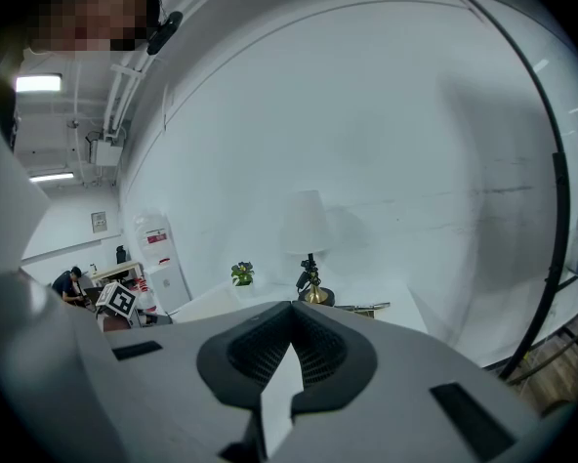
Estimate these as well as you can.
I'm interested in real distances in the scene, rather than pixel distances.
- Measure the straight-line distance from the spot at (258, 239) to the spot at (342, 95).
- Around 724 mm, point to point.
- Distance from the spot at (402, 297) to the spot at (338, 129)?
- It comes to 638 mm.
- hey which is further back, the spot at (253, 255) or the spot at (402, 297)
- the spot at (253, 255)
